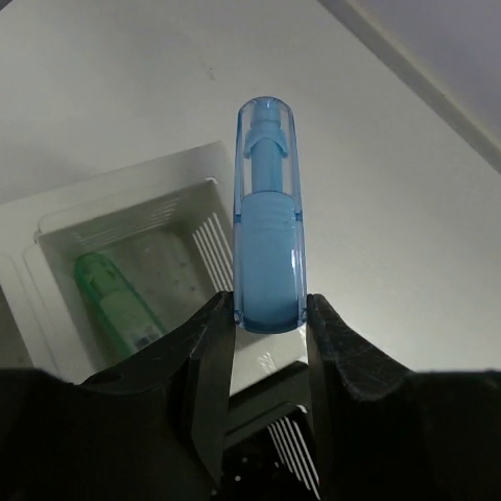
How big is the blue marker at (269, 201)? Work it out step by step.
Physical size ≈ 8.6 cm
Opposite edges: (269, 97), (269, 333)
Apparent size = 333 - 97 = 236 px
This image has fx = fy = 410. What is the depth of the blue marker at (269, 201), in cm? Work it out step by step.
Depth = focal length * physical size / apparent size = 410 * 8.6 / 236 = 14.9 cm
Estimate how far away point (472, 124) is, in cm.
42.5
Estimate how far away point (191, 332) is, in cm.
10.2
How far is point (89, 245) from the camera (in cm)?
20.8
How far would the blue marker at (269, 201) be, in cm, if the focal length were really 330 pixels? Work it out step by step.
Depth = focal length * physical size / apparent size = 330 * 8.6 / 236 = 12.0 cm
